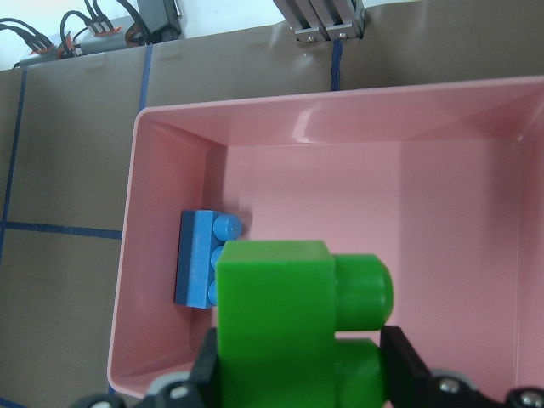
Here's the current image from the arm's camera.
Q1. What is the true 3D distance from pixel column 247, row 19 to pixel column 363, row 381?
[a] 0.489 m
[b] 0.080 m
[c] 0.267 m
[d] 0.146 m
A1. a

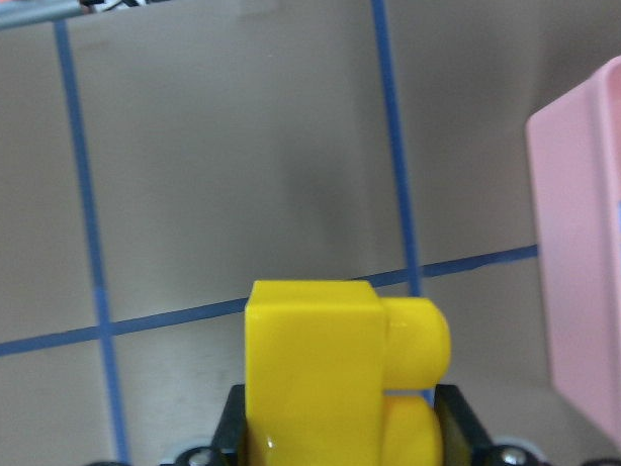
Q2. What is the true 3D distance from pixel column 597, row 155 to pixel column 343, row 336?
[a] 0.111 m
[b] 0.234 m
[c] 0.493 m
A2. b

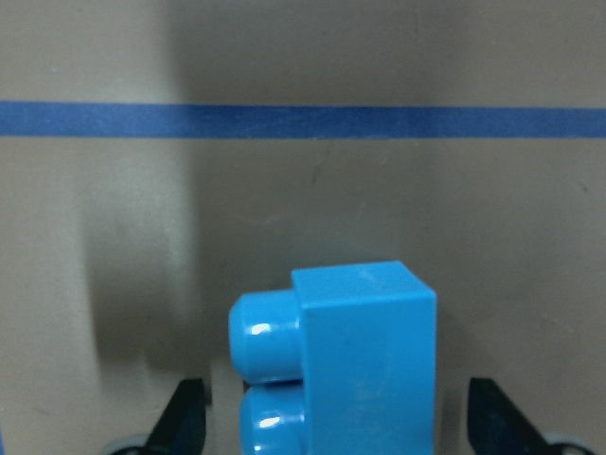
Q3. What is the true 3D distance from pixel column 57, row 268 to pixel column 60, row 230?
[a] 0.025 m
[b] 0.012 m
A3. b

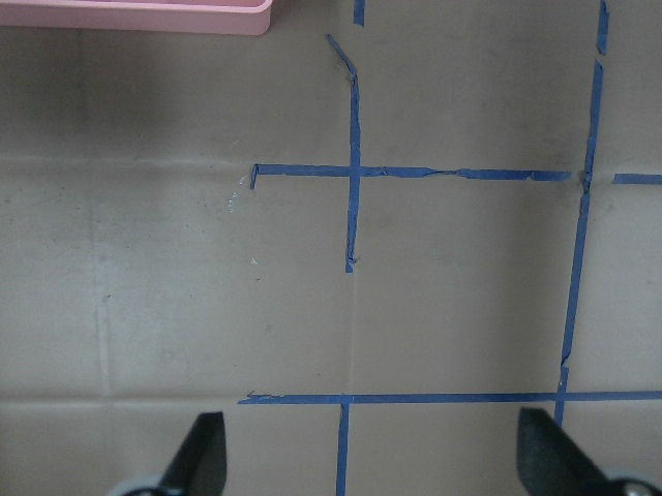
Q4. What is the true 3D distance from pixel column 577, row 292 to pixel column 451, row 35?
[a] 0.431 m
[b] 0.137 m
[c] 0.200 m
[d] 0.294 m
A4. d

